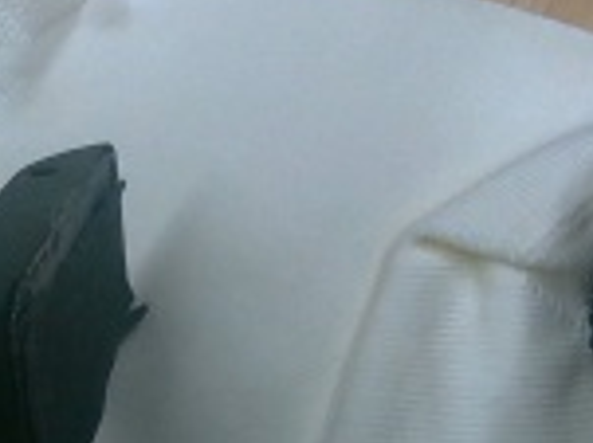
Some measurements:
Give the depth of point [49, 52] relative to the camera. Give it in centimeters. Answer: About 11 cm
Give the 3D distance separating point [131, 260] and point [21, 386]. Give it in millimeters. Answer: About 32 mm
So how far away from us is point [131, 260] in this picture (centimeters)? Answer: About 10 cm
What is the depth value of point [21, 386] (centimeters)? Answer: About 7 cm
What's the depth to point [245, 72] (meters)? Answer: About 0.11 m
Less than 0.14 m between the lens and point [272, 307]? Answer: Yes
